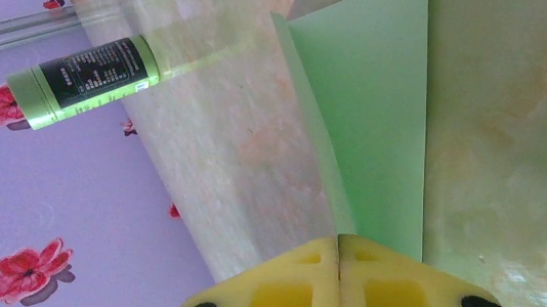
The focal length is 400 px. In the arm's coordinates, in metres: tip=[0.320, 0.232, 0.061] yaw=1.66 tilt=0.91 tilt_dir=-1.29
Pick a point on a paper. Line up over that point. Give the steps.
Paper: pixel (379, 110)
Spot straight below the gripper: (464, 163)
Offset right in the image ≈ -0.025 m
Offset up in the image ≈ 0.011 m
Image right, in the arm's axes = (cos(yaw), sin(yaw)) = (cos(1.66), sin(1.66)) = (-0.089, 0.996)
Image up, in the arm's axes = (-sin(yaw), cos(yaw)) = (-0.996, -0.089)
Move = offset right * image right + offset up * image up = -0.025 * (-0.089, 0.996) + 0.011 * (-0.996, -0.089) = (-0.009, -0.026) m
Target = tip + move = (0.320, 0.232) + (-0.009, -0.026) = (0.311, 0.206) m
Distance to move = sqrt((-0.009)^2 + (-0.026)^2) = 0.028 m
Already lined up (within 0.02 m)? 0.028 >= 0.02, so no
